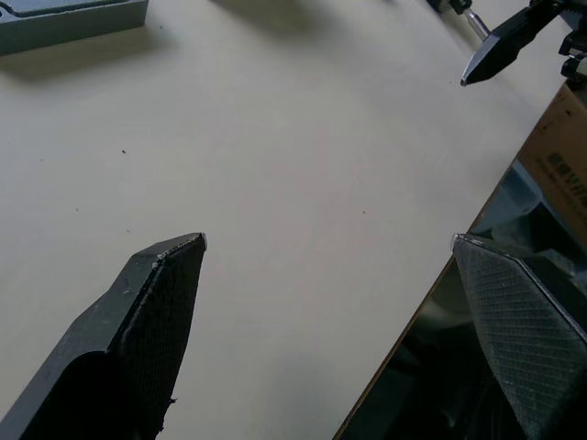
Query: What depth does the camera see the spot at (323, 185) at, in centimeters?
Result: 20.2 cm.
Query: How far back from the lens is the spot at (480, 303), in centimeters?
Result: 8.8 cm.
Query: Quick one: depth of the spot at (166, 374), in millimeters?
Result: 74 mm.
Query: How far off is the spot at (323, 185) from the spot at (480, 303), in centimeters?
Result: 12.4 cm.
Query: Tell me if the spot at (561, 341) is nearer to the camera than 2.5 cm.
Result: No.
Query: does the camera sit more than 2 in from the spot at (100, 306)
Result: Yes.
